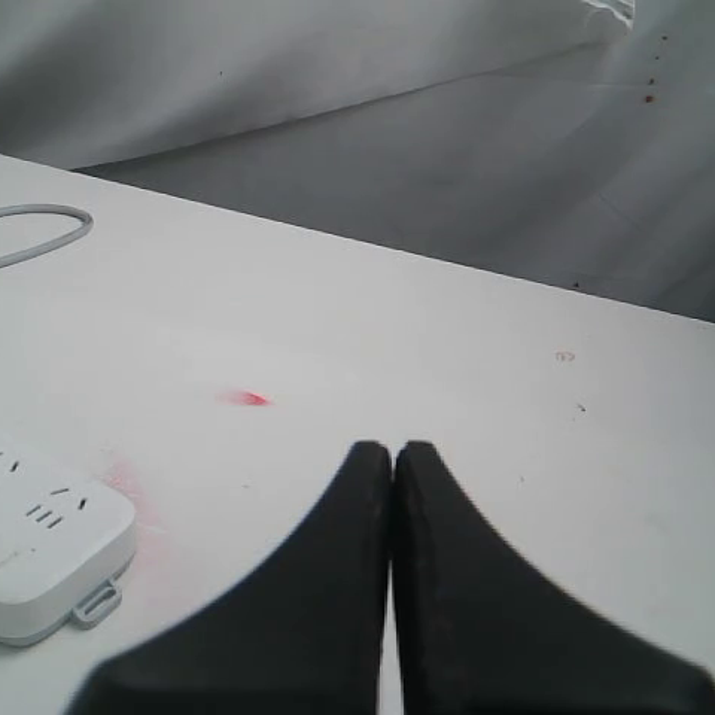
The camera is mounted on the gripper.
### If the camera swivels sideways, in which direction, left or right, does the power strip get centred before it is lost?
left

### If a curtain were drawn across the photo starting from the left edge, would the power strip be hidden before the centre is?
yes

